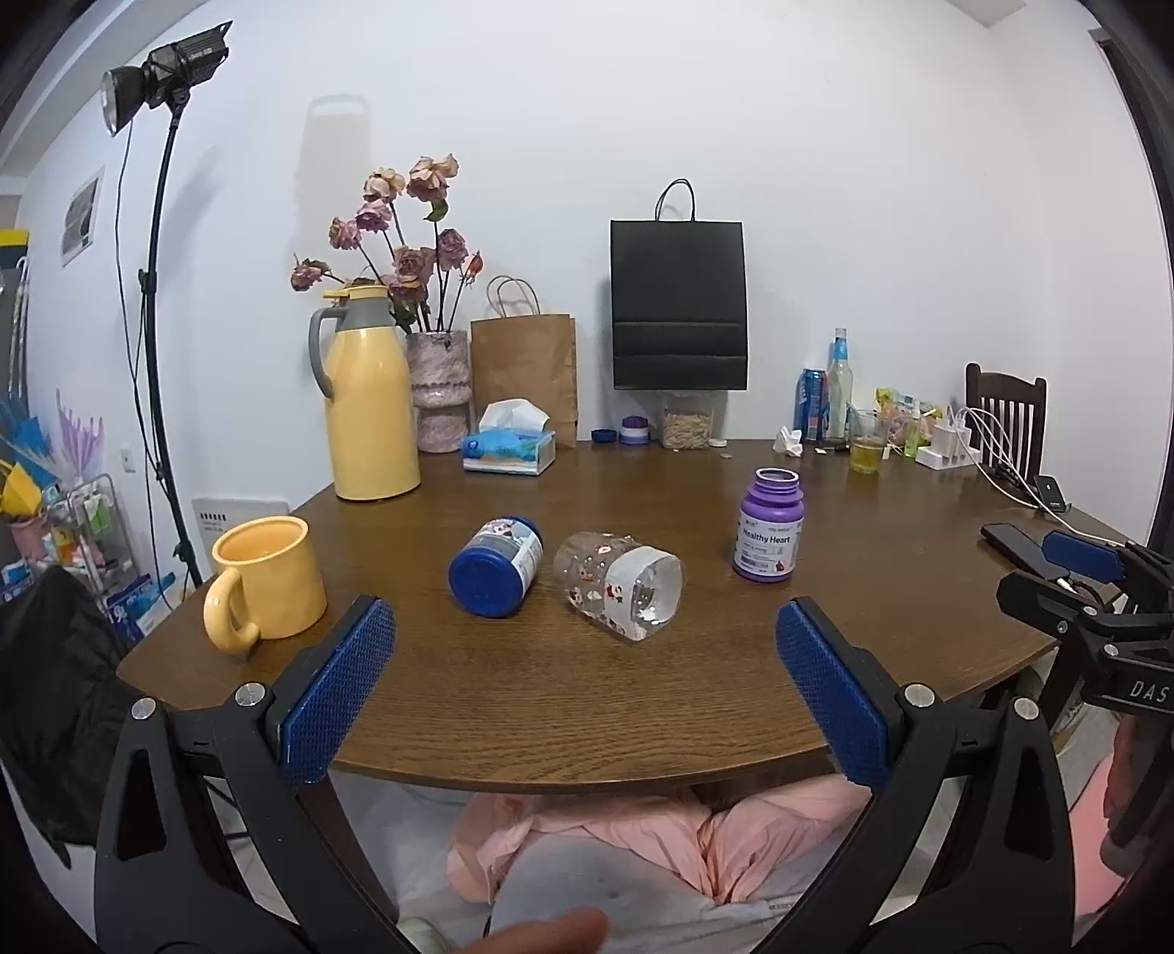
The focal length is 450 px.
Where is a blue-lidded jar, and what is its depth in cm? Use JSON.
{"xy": [497, 566], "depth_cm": 33.2}
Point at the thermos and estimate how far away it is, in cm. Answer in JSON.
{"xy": [371, 401], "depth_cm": 56.8}
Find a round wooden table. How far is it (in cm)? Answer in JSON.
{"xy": [588, 705], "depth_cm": 25.8}
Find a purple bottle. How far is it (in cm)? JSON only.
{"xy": [769, 527], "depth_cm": 37.7}
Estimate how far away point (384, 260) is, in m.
0.831
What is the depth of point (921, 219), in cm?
79.5
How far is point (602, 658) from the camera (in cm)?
30.3
